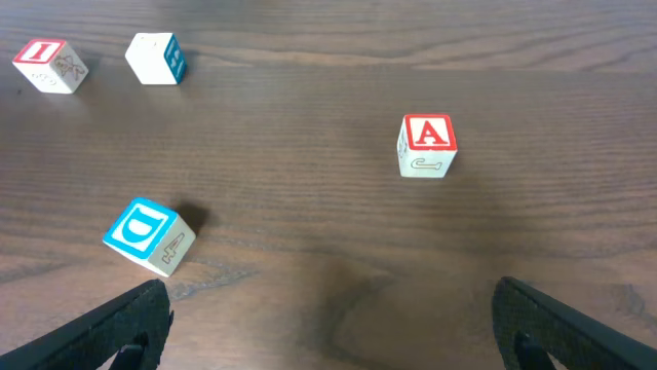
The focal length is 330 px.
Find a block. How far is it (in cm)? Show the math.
Position in the image: (151, 236)
Edges: (121, 216), (183, 255)
Size in the image = √((183 - 121)² + (255 - 216)²) = 73 px
Real size ≈ 4.0 cm
Distance = focal length × real size / size in the image = 330 × 4.0 / 73 = 18.1 cm
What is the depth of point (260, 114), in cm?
25.8
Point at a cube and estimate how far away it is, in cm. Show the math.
Position in the image: (427, 139)
Edges: (427, 114), (427, 177)
Size in the image = 177 - 114 = 63 px
Real size ≈ 4.1 cm
Distance = focal length × real size / size in the image = 330 × 4.1 / 63 = 21.5 cm
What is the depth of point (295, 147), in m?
0.241
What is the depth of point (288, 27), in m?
0.316
